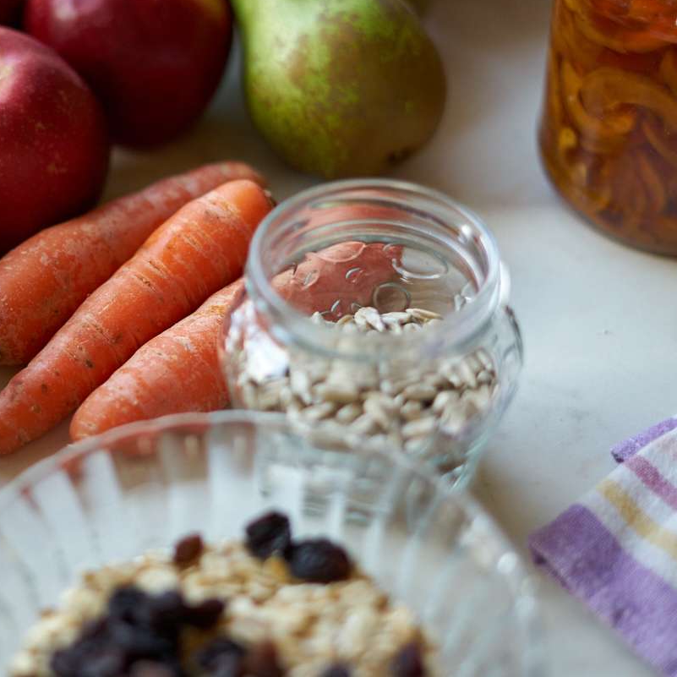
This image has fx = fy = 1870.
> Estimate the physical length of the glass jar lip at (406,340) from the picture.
7.1 cm.
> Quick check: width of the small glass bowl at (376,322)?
7.6 cm.
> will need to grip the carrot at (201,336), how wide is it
3.2 cm.
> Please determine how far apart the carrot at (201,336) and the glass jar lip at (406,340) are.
9.2 cm.
